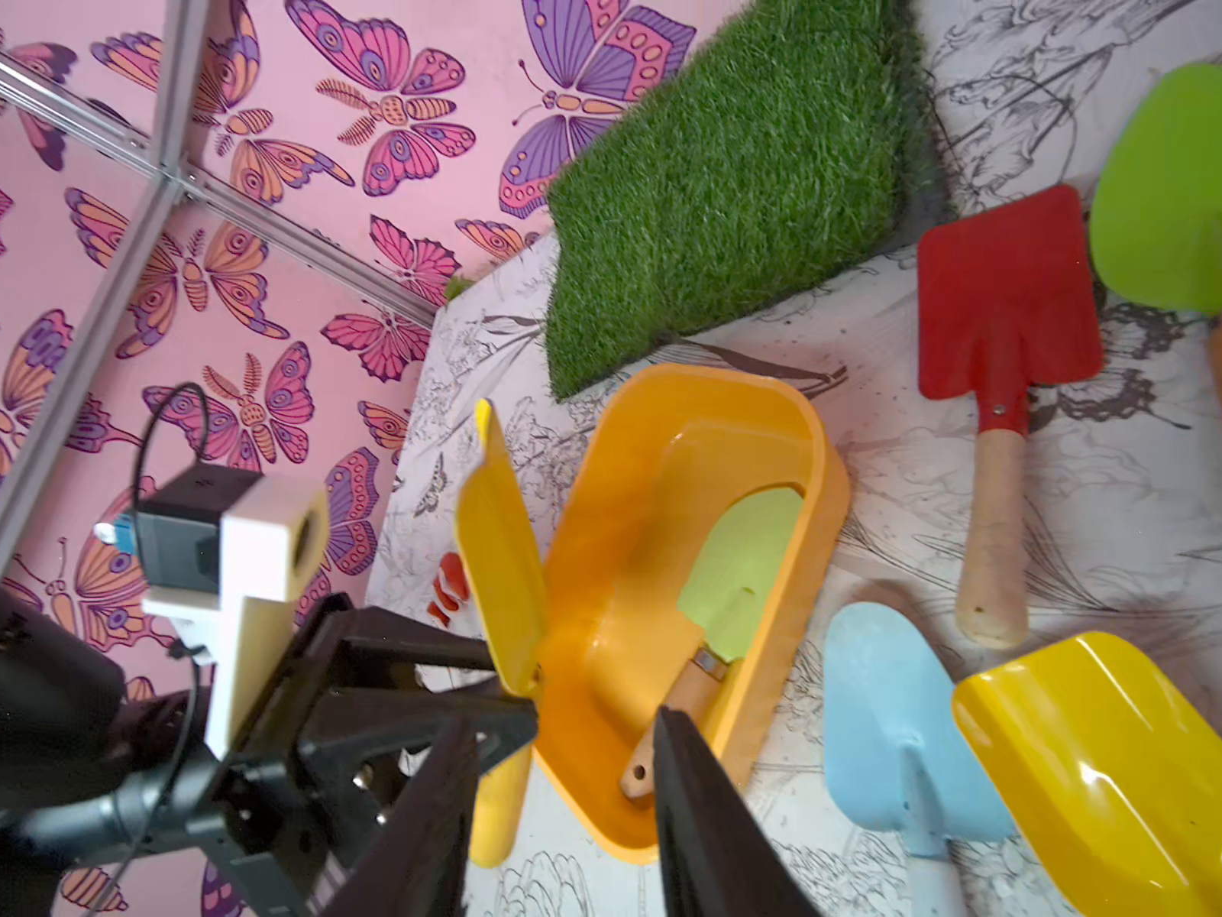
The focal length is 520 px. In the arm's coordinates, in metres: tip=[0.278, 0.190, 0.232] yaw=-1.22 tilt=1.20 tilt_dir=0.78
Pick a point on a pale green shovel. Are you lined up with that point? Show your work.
Pale green shovel: at (741, 571)
Spot straight below the gripper: (942, 771)
Gap right in the image ≈ -0.071 m
Gap up in the image ≈ 0.097 m
Image right, in the arm's axes = (cos(yaw), sin(yaw)) = (cos(-1.22), sin(-1.22)) = (0.344, -0.939)
Image up, in the arm's axes = (-sin(yaw), cos(yaw)) = (0.939, 0.344)
Move = gap right · image right + gap up · image up = -0.071 · (0.344, -0.939) + 0.097 · (0.939, 0.344) = (0.067, 0.100) m
Target = tip + move = (0.278, 0.190) + (0.067, 0.100) = (0.345, 0.290) m
Distance to move = √(0.067² + 0.100²) = 0.120 m
Lined up (within 0.02 m)? 0.120 ≥ 0.02, so no
